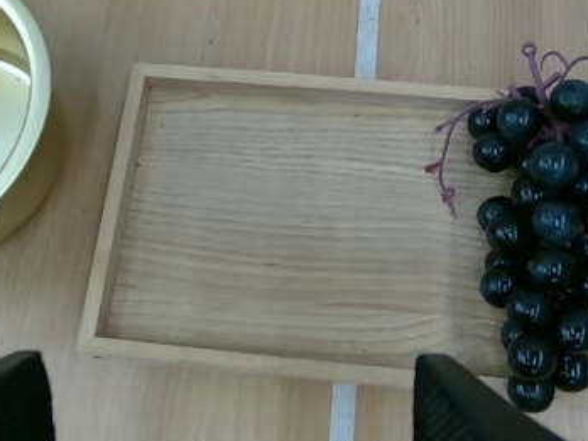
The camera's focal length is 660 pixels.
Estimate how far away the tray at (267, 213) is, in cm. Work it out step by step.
Physical size ≈ 15.9 cm
Opposite edges: (290, 375), (314, 76)
Apparent size = √((314 - 290)² + (375 - 76)²) = 300 px
Distance from the camera = focal length × physical size / apparent size = 660 × 15.9 / 300 = 35.0 cm
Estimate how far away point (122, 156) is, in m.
0.351
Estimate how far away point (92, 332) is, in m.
0.323
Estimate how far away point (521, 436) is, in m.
0.081
